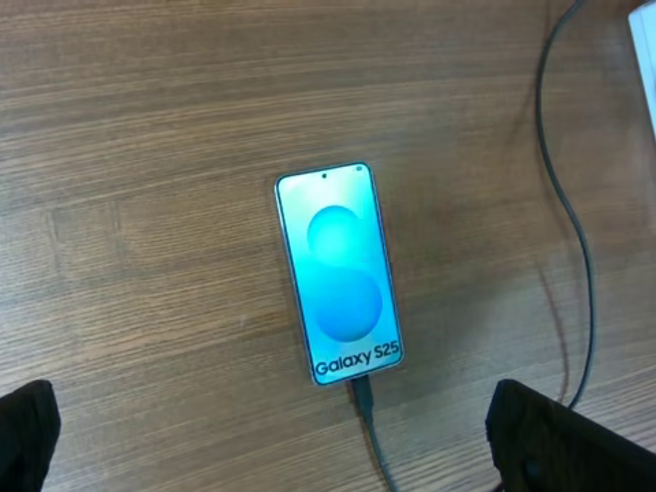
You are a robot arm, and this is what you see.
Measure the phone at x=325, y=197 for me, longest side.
About 146 mm.
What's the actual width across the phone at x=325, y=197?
About 70 mm.
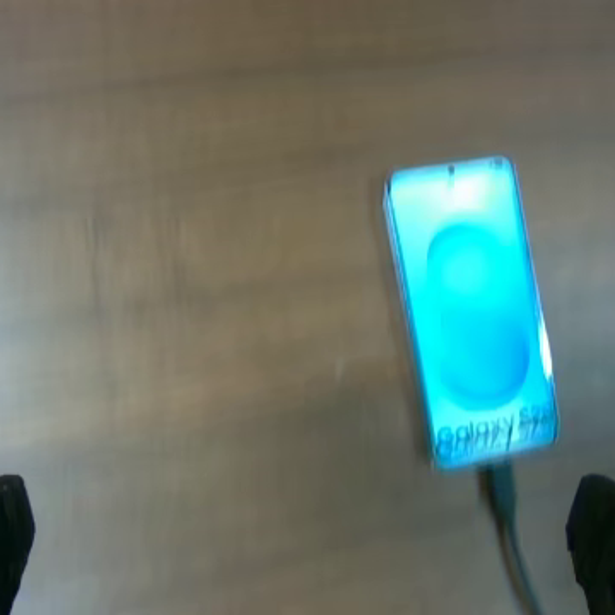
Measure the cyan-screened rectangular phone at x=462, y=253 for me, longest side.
About 150 mm.
